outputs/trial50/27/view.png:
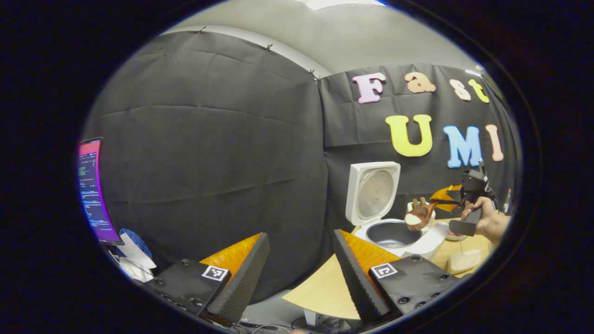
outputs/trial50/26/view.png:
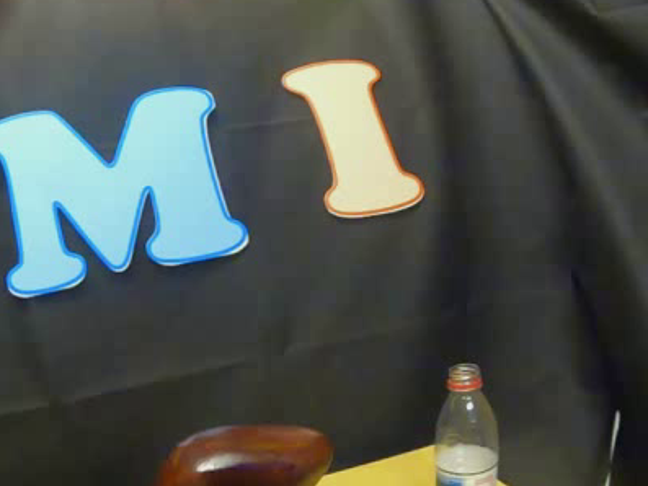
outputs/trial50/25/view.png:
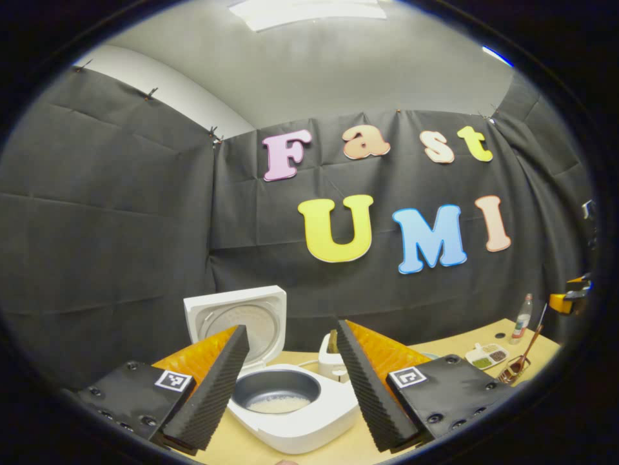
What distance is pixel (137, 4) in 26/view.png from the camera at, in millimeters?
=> ~743 mm
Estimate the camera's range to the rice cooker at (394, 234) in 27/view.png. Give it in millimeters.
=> ~502 mm
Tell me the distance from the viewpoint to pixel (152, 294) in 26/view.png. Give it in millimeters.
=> ~687 mm
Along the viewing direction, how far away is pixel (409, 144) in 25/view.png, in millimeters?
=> ~926 mm
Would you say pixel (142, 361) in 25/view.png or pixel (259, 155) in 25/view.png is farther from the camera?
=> Pixel (259, 155) in 25/view.png
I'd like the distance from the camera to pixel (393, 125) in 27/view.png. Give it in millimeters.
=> ~872 mm
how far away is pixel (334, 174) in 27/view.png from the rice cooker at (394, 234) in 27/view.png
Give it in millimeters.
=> ~766 mm
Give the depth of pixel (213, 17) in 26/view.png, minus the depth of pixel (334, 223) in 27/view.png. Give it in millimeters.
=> -384 mm
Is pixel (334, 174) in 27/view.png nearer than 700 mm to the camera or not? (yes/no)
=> No
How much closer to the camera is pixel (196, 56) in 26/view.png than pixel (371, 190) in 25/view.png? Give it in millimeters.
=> 178 mm
